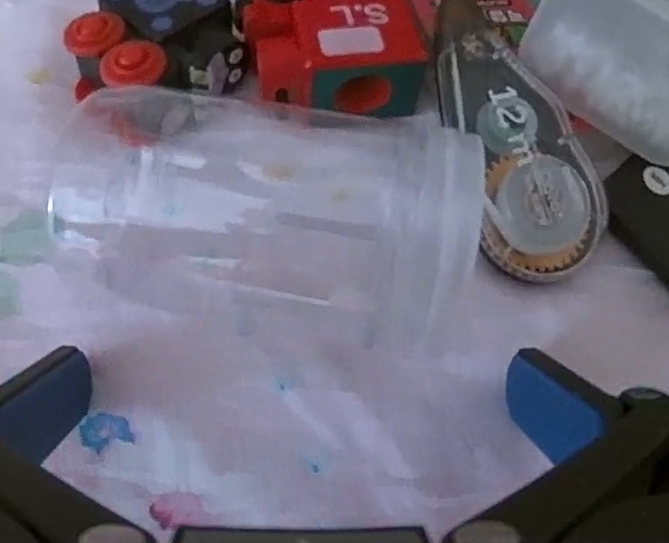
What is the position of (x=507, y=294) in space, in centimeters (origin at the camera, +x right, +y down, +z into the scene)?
(4.6, 0.7, 16.5)

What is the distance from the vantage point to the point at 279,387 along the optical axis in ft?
0.494

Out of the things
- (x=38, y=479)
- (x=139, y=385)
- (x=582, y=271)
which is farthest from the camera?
(x=582, y=271)

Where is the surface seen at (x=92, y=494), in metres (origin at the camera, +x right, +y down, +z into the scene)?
(-0.055, 0.053, 0.134)

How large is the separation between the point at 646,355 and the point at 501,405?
0.045 m

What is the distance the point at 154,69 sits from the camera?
0.164m

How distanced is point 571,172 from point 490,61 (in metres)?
0.039

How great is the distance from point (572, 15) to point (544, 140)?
0.118ft

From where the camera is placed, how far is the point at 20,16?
20.4 centimetres

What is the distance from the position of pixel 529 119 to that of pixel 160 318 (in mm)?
112

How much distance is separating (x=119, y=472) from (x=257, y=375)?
41mm

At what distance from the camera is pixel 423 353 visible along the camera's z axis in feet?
0.514

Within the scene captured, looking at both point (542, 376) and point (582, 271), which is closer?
point (542, 376)

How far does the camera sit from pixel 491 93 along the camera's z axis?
0.544ft

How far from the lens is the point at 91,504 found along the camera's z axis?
0.069 m

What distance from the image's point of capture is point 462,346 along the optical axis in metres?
0.158

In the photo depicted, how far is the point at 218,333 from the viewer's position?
156 mm

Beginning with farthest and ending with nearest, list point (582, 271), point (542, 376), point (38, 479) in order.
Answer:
point (582, 271) > point (542, 376) > point (38, 479)

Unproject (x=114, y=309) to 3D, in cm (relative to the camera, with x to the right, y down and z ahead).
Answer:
(-5.6, 1.0, 15.7)

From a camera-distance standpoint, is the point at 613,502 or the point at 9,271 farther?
the point at 9,271

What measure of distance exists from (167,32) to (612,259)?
0.474ft

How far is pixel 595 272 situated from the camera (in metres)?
0.169

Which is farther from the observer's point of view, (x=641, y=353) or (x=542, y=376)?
(x=641, y=353)
